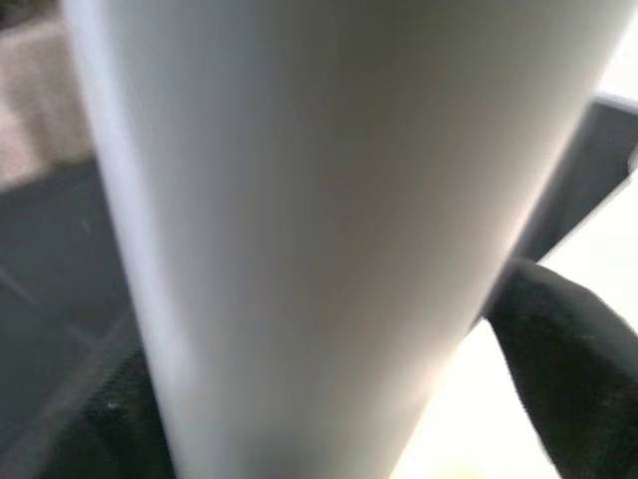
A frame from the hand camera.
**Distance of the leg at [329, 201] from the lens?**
The leg at [329, 201] sits about 4 centimetres away.

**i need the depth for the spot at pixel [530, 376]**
Close to 7 centimetres.

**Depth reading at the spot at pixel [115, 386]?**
Close to 6 centimetres.

